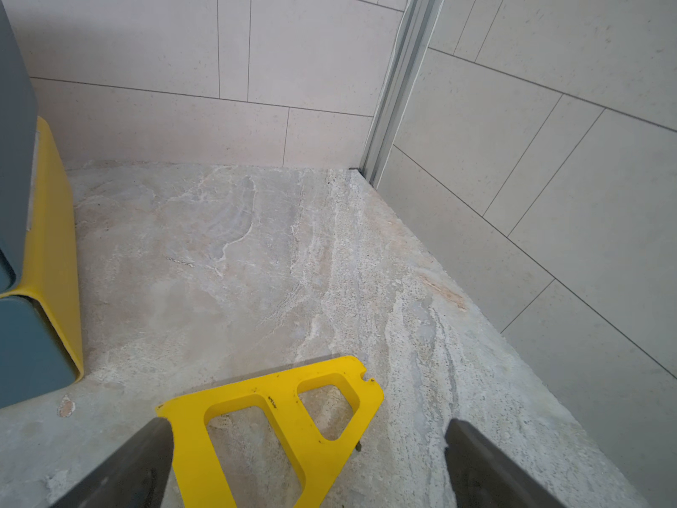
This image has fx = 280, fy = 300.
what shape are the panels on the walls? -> rectangular
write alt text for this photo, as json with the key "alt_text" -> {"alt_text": "a flat yellow piece with cutouts lying on a stone-look surface in a tiled corner, with dark gripper tips at the bottom edge"}
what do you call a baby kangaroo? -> a joey
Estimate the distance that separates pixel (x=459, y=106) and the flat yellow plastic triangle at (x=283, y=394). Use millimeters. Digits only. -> 364
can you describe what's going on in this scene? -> a flat yellow piece with holes cut through it is lying on a mottled grey, stone-like surface, with two dark gripper tips on either side at the bottom. a blue-grey and yellow object stands at the left edge. pale tiled walls meet in a corner at the back, with a metal strip running up it.
